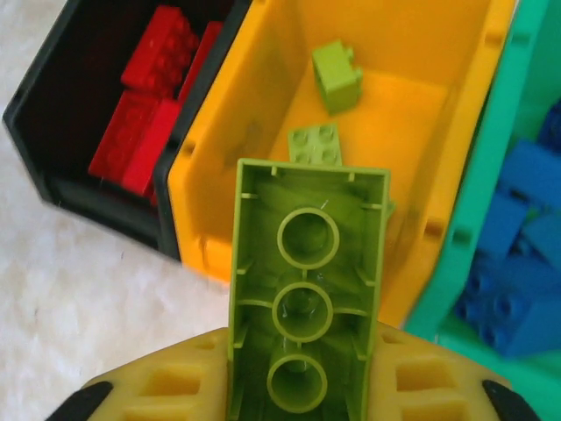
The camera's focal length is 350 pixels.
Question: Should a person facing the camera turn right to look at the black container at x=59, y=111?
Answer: Yes

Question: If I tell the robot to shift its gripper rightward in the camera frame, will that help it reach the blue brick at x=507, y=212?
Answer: Yes

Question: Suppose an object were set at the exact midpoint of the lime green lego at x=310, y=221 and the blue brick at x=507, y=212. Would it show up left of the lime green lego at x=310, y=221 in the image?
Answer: No

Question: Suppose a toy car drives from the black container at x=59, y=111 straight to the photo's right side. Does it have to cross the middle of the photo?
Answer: Yes

